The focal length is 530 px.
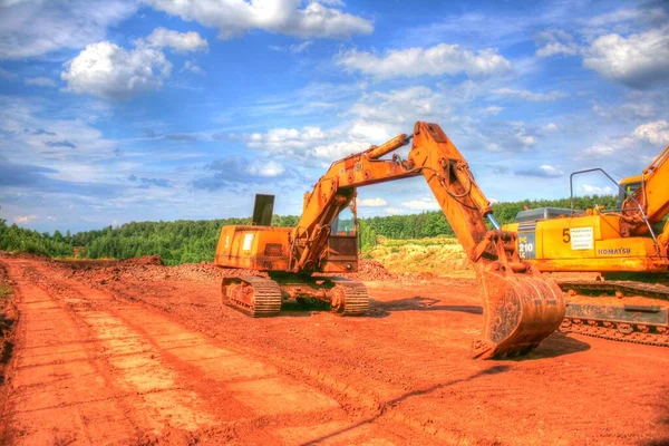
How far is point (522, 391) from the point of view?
6.07 meters

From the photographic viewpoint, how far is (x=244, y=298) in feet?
40.5

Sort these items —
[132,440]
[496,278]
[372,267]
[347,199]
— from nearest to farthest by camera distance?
[132,440]
[496,278]
[347,199]
[372,267]

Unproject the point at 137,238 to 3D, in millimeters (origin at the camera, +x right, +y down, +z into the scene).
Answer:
(-21547, 1648, 58281)

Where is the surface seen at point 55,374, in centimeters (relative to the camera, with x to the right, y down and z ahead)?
(-362, 196, 689)

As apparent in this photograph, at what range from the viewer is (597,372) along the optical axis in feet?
23.1

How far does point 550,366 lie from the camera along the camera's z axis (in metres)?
7.31

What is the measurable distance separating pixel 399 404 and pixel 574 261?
253 inches

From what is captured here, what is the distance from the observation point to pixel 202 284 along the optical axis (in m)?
21.1

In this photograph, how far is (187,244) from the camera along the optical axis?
51.4 metres

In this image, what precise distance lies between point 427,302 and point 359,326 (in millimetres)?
5147

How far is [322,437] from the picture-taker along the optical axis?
480 centimetres

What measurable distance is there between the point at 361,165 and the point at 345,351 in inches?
153

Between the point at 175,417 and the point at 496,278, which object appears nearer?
the point at 175,417

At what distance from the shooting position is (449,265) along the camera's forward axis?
3009 cm

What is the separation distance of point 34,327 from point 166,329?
250 centimetres

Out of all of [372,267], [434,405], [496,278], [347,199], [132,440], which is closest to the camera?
[132,440]

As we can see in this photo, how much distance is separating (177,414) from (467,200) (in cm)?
500

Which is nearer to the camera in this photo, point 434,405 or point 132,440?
point 132,440

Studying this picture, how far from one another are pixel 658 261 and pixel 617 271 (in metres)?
0.85

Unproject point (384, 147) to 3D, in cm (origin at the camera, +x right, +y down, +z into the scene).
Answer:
(93, -140, 993)

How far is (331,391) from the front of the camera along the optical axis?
6191mm

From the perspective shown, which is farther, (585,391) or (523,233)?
(523,233)
